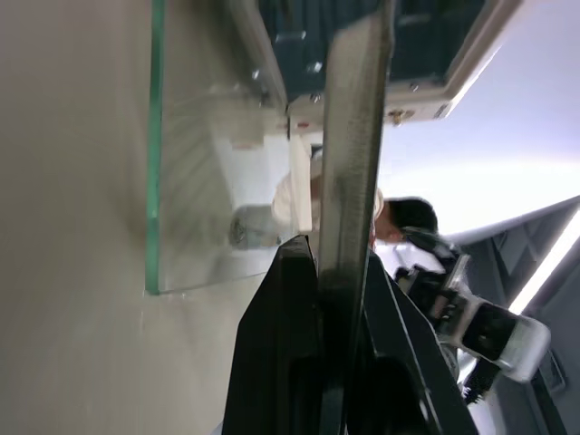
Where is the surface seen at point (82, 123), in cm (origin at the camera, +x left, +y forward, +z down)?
(6.7, 11.4, -3.1)

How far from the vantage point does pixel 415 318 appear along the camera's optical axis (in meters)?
0.065

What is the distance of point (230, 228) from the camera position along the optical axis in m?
0.229

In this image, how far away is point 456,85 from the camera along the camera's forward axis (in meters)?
0.335

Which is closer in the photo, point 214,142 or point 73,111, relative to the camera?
point 73,111

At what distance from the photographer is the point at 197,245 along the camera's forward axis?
18.2 centimetres

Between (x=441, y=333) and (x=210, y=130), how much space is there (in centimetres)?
25.2

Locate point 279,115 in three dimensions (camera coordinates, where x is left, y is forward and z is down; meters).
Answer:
(0.009, 0.345, -0.099)

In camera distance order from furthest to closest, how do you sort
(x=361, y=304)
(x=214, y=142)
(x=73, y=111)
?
(x=214, y=142), (x=73, y=111), (x=361, y=304)

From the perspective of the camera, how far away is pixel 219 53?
0.734ft

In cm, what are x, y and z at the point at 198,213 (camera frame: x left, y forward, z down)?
(4.7, 18.5, -0.2)

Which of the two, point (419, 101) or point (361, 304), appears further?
point (419, 101)

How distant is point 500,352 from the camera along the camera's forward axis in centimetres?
28.0

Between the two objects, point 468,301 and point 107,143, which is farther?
point 468,301

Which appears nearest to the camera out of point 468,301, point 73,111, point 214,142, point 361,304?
point 361,304

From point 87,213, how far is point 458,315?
299 mm

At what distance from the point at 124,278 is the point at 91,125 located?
54 mm

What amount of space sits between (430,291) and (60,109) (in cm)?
31.5

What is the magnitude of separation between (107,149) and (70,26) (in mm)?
39

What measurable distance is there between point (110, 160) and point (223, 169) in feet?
0.325

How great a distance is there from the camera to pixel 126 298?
0.422 feet

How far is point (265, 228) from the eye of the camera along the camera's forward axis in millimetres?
290

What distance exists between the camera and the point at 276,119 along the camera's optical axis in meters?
0.341
